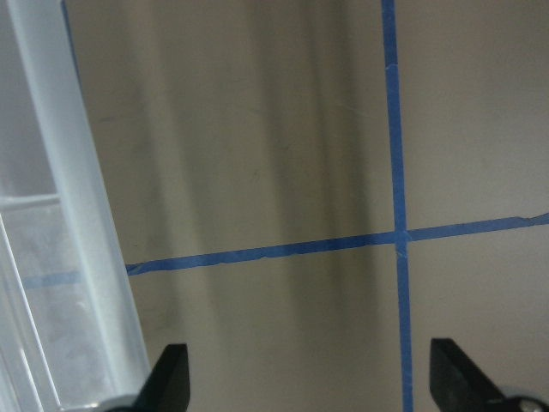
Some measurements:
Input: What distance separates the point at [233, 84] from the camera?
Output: 30.1 cm
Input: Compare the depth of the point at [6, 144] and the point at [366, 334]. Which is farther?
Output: the point at [366, 334]
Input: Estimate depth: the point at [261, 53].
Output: 29.7 cm
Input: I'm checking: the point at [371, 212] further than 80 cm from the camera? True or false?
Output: false
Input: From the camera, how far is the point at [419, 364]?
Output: 36.1 cm
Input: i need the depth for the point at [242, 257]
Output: 33.0 cm
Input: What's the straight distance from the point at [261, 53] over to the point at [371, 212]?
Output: 15.2 cm
